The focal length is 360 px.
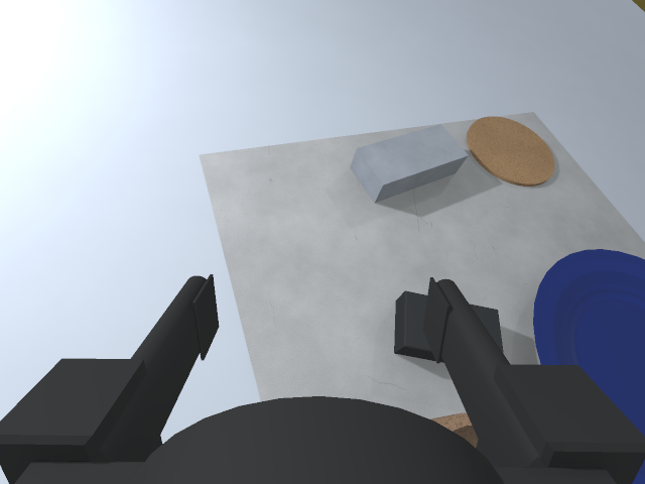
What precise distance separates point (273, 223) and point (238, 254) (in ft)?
0.132

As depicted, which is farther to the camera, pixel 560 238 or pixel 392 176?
pixel 560 238

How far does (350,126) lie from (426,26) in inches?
9.99

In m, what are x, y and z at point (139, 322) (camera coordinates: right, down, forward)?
(-0.122, 0.054, 0.240)

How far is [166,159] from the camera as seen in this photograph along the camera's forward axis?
311mm

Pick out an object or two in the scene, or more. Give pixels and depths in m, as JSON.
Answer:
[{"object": "coaster", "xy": [510, 151], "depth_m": 0.391}, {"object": "block", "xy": [406, 161], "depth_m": 0.323}]

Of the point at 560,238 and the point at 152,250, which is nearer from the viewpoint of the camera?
the point at 152,250

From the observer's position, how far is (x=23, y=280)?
0.241m

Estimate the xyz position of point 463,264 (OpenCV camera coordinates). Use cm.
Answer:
(12.1, 1.9, 30.9)

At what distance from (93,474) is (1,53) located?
44.2 centimetres

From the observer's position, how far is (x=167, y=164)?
30.9cm

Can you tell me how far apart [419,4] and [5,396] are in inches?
25.18

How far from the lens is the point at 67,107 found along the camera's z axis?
321 millimetres

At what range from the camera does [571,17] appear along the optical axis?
60.5 centimetres

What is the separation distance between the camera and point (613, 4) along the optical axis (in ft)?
2.183

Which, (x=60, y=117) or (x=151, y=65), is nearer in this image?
(x=60, y=117)

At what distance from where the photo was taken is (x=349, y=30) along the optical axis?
46.5 cm

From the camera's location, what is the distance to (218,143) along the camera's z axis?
330mm
